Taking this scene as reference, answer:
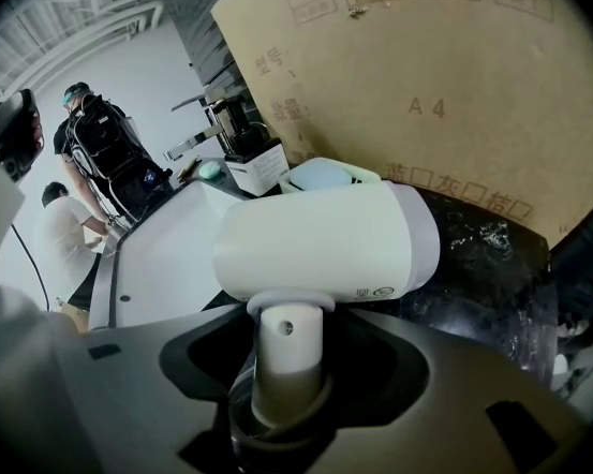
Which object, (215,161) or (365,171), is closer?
(365,171)

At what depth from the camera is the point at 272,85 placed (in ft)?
0.603

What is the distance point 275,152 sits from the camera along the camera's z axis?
213mm

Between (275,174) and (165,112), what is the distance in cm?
177.0

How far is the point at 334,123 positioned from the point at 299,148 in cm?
9.2

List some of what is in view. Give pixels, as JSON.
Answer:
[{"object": "hair dryer", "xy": [323, 245]}]

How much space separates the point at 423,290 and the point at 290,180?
20.6 centimetres

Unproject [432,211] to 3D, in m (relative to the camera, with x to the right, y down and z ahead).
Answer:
(0.140, -0.025, 0.136)

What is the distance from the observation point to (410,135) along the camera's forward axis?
13.6cm

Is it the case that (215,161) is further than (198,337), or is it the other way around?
(215,161)

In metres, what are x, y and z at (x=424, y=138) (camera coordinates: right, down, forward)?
(0.136, -0.103, 0.128)

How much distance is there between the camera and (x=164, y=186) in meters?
0.517

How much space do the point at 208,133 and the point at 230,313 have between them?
1.012 ft

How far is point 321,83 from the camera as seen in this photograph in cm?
14.6

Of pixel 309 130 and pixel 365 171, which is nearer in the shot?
pixel 365 171

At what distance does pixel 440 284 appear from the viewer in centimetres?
9.4

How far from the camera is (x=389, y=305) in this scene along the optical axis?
0.328ft

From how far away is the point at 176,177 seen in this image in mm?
539
